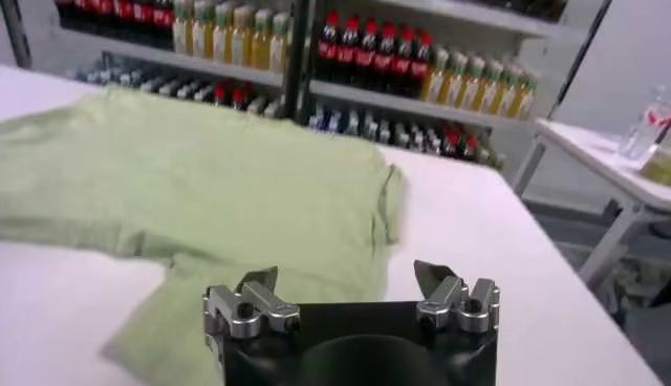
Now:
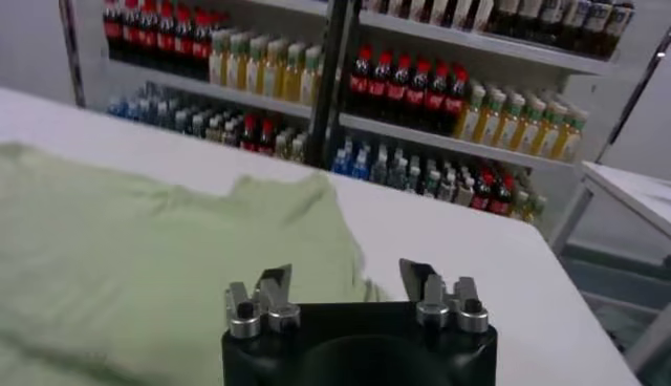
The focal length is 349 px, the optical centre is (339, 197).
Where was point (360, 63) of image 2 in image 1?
[328, 29]
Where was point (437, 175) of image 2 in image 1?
[406, 138]
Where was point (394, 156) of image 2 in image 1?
[365, 121]
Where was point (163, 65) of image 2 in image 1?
[122, 34]
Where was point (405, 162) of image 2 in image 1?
[375, 126]
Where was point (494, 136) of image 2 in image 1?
[457, 99]
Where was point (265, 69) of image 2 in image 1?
[233, 37]
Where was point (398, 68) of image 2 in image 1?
[366, 34]
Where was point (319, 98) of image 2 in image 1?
[289, 65]
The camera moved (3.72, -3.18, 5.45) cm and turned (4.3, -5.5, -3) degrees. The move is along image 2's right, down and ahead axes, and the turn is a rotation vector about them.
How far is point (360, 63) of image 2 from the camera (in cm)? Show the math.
In image 1: (328, 29)
Lens distortion: small
With the camera's turn undone = (328, 29) rotated by (-4.3, 5.5, 3) degrees = (369, 60)
Parallax in x = 369 - 360 = 9 px, too small to triangulate
Estimated depth ≈ 124.4 cm
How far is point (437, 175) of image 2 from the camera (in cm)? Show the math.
In image 1: (406, 138)
Lens distortion: small
With the camera's turn undone = (406, 138) rotated by (-4.3, 5.5, 3) degrees = (443, 168)
Parallax in y = 168 - 175 = -7 px, too small to triangulate
Estimated depth ≈ 134.7 cm
